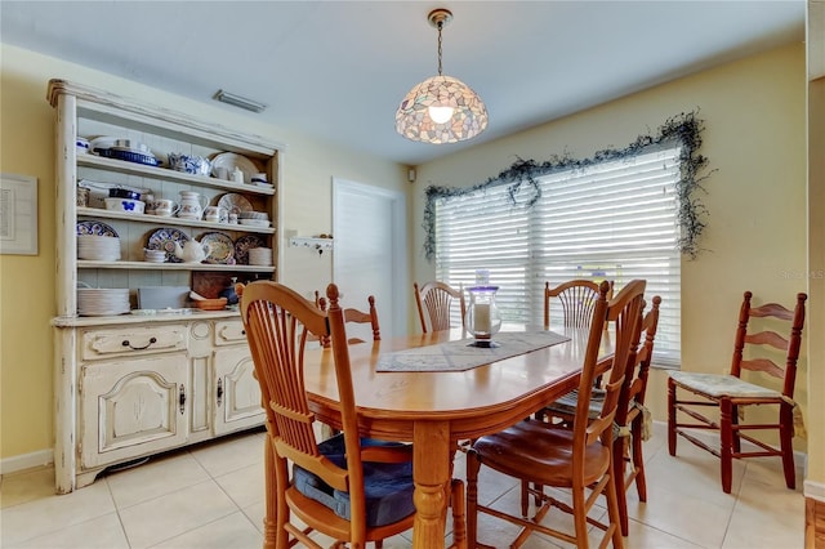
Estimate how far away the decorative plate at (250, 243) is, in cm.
310.5
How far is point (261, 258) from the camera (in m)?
3.021
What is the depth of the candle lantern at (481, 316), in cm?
185.6
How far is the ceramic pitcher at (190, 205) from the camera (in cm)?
265.6
